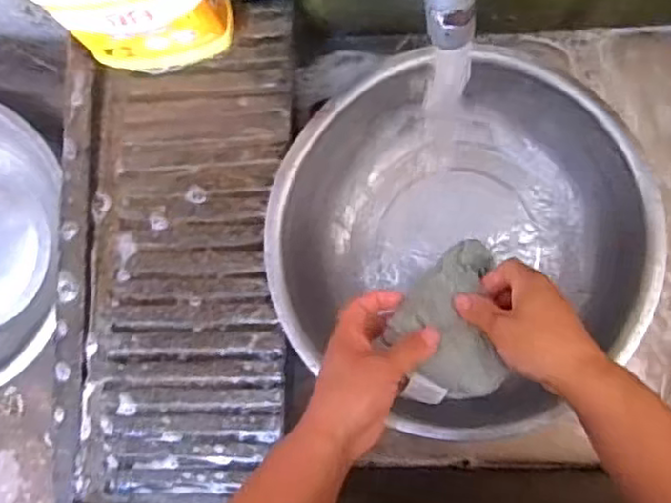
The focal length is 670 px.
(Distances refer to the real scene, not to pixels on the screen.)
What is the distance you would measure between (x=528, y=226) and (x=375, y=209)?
0.581 ft

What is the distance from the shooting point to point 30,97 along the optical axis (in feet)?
3.891

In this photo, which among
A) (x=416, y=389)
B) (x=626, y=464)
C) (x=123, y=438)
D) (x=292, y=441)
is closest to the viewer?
(x=626, y=464)

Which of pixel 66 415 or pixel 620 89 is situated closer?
pixel 66 415

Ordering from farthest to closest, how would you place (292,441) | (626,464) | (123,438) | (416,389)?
(123,438)
(416,389)
(292,441)
(626,464)

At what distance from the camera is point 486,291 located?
53.4 centimetres

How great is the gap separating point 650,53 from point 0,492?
1517 millimetres

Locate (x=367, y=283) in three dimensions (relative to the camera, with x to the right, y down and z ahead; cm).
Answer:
(3.8, 3.7, 77.5)

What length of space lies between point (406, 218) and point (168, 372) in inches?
12.16

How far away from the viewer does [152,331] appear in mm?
702

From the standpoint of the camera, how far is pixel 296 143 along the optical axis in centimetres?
68.2

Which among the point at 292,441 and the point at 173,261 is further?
the point at 173,261

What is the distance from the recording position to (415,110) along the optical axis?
2.480 ft

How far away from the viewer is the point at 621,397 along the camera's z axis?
16.26 inches

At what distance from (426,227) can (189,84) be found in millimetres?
309

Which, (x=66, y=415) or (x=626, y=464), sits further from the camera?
(x=66, y=415)

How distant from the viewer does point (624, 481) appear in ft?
1.326

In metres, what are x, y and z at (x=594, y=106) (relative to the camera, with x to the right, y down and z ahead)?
(0.251, -0.141, 0.628)

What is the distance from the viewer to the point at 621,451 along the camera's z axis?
1.326ft

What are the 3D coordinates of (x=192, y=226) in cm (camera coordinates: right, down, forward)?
(-14.7, -2.6, 70.4)

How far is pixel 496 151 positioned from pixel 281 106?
249 mm

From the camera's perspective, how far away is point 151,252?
2.333 feet

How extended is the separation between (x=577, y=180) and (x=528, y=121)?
3.39 inches
